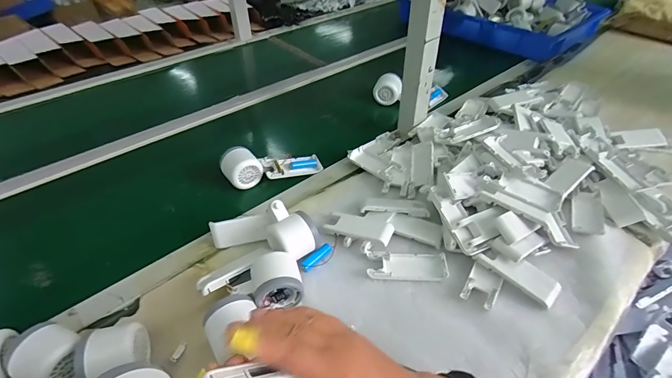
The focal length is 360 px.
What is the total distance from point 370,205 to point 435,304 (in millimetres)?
173

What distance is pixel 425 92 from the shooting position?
66.5 cm

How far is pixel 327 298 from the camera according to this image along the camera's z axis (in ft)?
1.512

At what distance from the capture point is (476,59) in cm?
105.2

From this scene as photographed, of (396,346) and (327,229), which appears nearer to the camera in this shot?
(396,346)

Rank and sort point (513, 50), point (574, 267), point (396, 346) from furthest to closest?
point (513, 50)
point (574, 267)
point (396, 346)

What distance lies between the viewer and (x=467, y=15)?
1.010 meters

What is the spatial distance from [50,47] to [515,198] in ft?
3.580

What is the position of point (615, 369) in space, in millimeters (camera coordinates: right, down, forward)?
(416, 269, 543)

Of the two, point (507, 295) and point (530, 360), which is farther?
point (507, 295)

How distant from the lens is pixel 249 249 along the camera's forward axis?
0.504 metres

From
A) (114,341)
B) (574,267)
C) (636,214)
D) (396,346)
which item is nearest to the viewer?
(114,341)

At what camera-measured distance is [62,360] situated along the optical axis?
36.8 centimetres

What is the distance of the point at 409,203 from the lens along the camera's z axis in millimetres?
563

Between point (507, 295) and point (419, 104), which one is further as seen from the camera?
point (419, 104)

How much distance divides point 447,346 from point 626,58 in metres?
0.910

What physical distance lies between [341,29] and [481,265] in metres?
1.076

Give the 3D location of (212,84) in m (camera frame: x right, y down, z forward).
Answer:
(-0.361, -0.305, 1.067)

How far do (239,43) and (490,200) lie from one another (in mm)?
866

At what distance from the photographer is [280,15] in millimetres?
1157

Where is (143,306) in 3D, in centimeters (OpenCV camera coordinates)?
(-23.9, 14.6, 45.3)

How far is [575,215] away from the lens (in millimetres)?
538

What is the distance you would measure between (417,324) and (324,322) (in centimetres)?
18.6
